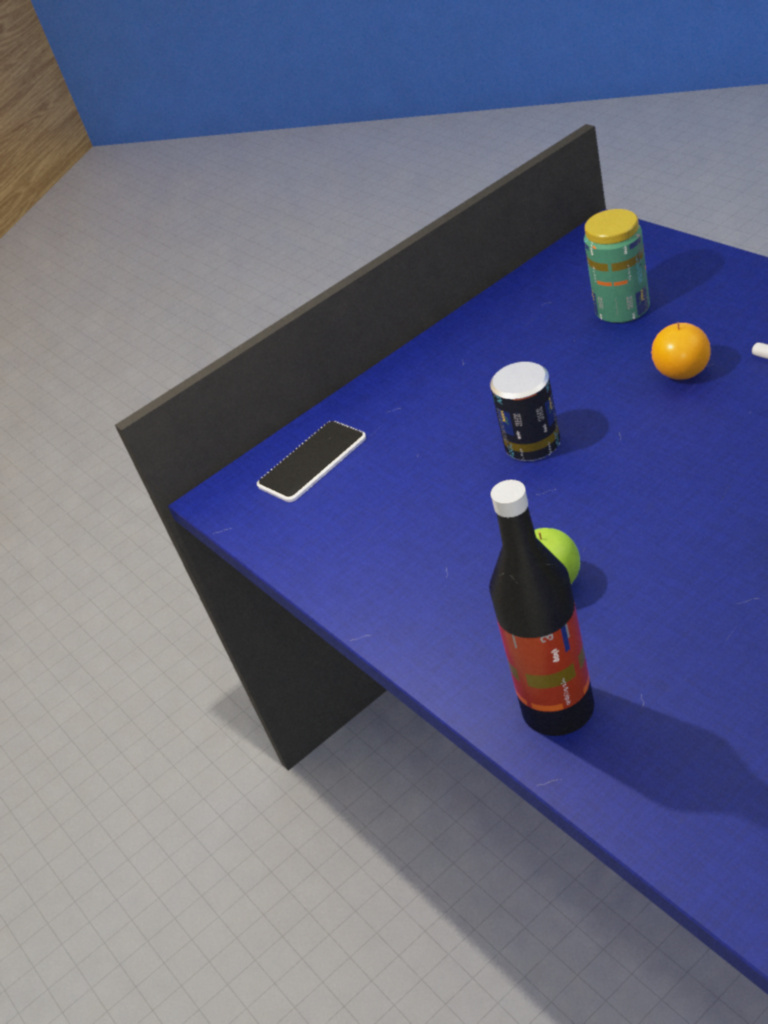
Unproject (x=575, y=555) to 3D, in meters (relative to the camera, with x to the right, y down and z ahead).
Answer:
(0.213, 0.048, 1.324)

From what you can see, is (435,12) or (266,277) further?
(435,12)

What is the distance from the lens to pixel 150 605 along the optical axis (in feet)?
8.090

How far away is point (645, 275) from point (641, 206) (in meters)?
1.608

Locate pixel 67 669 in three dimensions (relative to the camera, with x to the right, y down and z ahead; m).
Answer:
(-0.634, 0.316, 2.382)

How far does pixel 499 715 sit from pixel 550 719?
0.071 meters

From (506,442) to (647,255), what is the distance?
19.55 inches

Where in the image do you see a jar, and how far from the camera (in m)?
[617, 265], 1.651 m

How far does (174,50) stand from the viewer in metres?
4.107

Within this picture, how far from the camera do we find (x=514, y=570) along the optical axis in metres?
1.079

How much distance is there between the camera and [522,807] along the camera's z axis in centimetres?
188.8

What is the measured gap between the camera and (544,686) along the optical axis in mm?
1158

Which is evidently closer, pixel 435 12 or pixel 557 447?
pixel 557 447

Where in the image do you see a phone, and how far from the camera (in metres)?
[311,461], 1.639 metres

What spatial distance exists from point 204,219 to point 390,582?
2629 mm

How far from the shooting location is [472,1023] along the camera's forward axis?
5.409 ft

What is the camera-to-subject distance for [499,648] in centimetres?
131.4

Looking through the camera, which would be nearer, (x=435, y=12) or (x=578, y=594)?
(x=578, y=594)

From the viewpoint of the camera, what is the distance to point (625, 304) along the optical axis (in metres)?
1.692
